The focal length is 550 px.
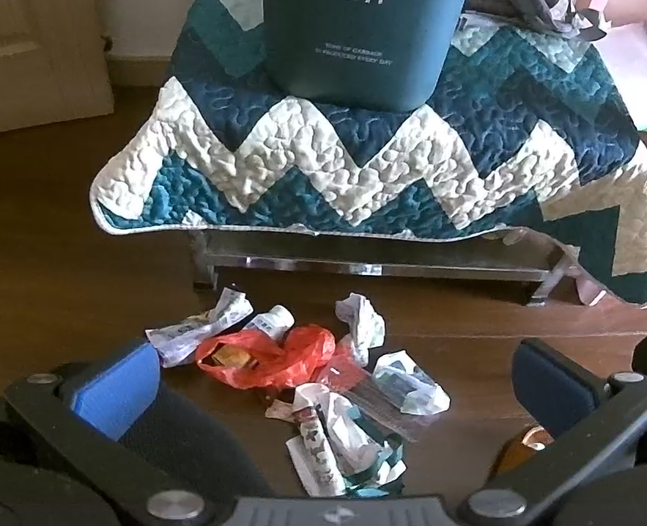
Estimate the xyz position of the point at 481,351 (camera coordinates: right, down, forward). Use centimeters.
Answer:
(26.2, 15.0, 87.9)

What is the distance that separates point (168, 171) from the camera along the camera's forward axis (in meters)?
0.621

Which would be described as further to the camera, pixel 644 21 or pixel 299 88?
pixel 644 21

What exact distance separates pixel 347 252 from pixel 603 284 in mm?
402

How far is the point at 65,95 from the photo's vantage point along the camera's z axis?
1.033 m

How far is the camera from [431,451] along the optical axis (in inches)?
30.62

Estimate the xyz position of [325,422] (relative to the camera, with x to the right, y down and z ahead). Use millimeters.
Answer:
(2, 222, 739)

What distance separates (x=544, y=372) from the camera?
0.119 metres

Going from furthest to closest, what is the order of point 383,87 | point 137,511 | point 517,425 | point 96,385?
1. point 517,425
2. point 383,87
3. point 96,385
4. point 137,511

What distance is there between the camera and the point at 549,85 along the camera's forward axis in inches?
25.65

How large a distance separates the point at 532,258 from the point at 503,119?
1.036ft

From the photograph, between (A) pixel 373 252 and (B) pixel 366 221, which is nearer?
(B) pixel 366 221

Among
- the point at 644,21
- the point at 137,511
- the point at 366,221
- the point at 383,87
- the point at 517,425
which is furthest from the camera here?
the point at 644,21

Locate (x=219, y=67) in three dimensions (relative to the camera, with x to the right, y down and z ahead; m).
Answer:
(-0.126, -0.231, 0.615)

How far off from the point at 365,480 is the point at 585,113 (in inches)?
22.15

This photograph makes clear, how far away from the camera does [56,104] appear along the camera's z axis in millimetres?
1044

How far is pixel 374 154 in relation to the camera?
598mm

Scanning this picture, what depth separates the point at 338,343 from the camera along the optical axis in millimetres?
836

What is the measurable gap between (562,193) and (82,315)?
2.509ft

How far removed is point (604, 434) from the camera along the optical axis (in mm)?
74

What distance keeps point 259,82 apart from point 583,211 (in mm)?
464

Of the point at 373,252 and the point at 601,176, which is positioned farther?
the point at 373,252

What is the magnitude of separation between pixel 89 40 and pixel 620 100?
3.112 feet
